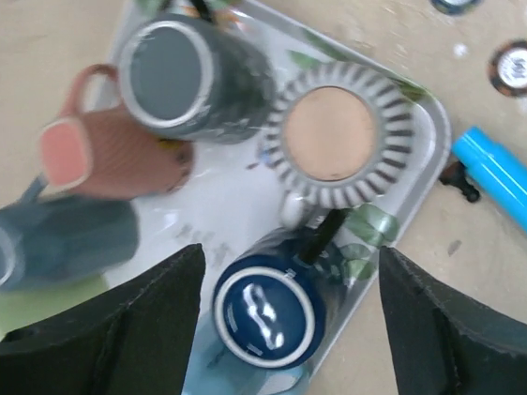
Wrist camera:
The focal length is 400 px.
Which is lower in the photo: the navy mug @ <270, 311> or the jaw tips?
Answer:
The navy mug @ <270, 311>
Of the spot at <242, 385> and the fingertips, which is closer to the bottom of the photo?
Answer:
The spot at <242, 385>
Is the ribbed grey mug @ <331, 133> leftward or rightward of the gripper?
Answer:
right
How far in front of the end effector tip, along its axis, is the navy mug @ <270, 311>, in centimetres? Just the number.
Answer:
3.6
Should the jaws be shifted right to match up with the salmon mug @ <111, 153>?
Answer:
No
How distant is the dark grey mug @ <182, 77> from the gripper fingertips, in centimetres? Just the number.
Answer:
17.2
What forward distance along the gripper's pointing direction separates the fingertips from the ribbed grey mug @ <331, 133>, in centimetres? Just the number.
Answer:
11.2
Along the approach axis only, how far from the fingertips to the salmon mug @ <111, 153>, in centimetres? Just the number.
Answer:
13.1
